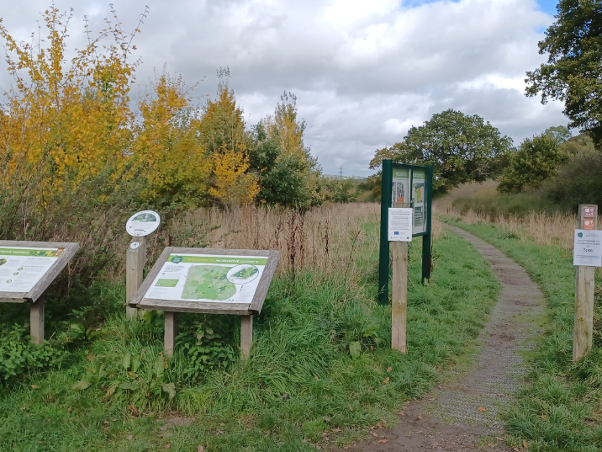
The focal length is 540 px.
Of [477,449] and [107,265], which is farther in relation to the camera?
[107,265]

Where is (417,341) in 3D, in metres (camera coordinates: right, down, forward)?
(1.37, 1.36, 6.38)

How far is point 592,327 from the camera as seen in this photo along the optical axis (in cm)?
560

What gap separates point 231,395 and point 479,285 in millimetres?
6712

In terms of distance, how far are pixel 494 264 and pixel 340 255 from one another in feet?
24.7

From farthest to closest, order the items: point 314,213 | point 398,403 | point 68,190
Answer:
point 314,213
point 68,190
point 398,403

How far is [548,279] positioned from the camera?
10725mm

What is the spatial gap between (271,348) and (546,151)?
135ft

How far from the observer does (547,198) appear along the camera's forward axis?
3050 cm

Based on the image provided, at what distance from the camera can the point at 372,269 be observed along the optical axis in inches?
360

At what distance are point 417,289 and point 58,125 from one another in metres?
6.70

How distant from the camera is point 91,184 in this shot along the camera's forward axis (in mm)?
7162

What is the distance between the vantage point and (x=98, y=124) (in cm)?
973

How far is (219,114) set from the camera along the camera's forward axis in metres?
19.5

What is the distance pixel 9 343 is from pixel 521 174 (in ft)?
135

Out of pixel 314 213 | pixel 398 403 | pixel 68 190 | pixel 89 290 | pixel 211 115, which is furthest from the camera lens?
pixel 211 115

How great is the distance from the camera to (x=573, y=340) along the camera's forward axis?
5673mm

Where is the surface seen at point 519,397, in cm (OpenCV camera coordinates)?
(202, 159, 503)

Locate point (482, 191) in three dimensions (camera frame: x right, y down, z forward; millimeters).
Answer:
(13758, -2611, 41524)

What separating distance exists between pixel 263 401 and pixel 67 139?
6.50m

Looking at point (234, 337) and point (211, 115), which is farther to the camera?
point (211, 115)

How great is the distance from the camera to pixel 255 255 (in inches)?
217

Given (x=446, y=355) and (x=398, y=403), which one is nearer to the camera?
(x=398, y=403)
